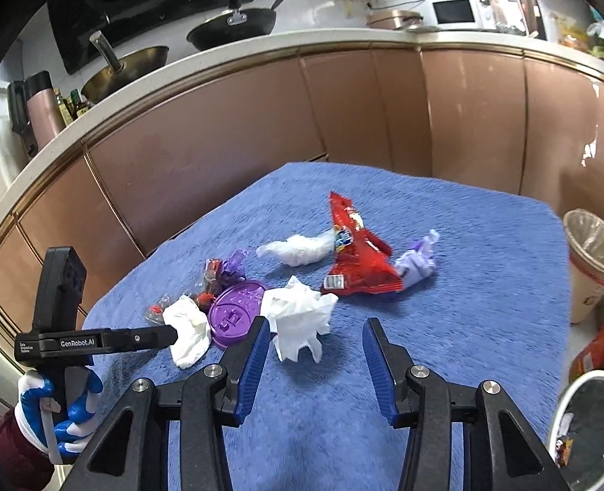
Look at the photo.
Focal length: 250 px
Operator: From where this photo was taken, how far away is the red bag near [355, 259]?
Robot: 20.3cm
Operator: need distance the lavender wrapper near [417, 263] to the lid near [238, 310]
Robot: 17.4cm
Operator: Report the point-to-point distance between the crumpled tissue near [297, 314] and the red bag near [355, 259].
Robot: 7.8cm
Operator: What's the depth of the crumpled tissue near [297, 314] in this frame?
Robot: 14.8cm
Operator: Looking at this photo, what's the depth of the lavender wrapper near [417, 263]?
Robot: 20.0cm
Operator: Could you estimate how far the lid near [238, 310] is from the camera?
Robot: 23.6cm
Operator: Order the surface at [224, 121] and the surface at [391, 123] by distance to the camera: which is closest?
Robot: the surface at [224, 121]
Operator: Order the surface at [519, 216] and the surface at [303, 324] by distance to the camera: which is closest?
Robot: the surface at [303, 324]
